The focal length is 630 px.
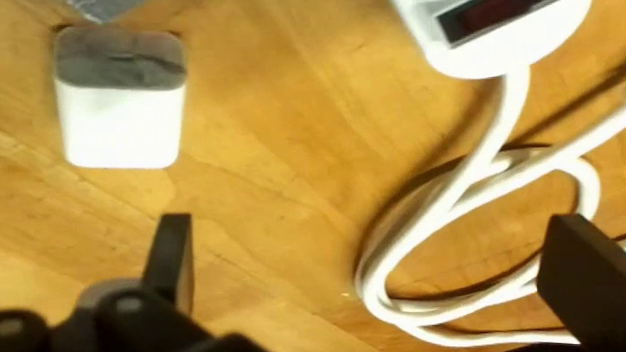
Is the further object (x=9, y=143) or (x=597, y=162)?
(x=597, y=162)

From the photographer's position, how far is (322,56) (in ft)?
0.80

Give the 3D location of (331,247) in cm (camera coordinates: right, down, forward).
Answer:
(1.1, 4.3, 37.9)

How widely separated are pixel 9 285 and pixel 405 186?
235 millimetres

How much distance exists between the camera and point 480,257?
0.42m

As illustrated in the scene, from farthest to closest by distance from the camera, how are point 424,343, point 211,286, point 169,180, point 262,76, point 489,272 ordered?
point 424,343 → point 489,272 → point 211,286 → point 169,180 → point 262,76

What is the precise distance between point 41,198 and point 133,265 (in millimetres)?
86

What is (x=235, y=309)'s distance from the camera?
0.44 meters

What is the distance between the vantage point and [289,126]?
0.900 feet

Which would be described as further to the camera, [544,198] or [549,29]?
[544,198]

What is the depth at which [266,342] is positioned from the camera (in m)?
0.50

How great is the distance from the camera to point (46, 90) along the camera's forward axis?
9.13 inches

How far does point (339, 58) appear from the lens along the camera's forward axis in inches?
9.64

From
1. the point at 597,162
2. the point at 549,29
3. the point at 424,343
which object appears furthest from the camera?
the point at 424,343

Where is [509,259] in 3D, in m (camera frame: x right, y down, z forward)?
(0.130, 0.056, 0.432)

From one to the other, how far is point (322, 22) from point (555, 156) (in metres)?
0.13

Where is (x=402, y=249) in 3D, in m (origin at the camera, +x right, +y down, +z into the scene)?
(0.048, 0.040, 0.349)

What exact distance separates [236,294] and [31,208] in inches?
6.38

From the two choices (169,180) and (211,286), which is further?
(211,286)

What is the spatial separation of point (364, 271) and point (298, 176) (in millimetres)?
105

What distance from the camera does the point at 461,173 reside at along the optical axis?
11.61 inches

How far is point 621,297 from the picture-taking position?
131 millimetres

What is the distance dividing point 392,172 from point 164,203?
0.373ft
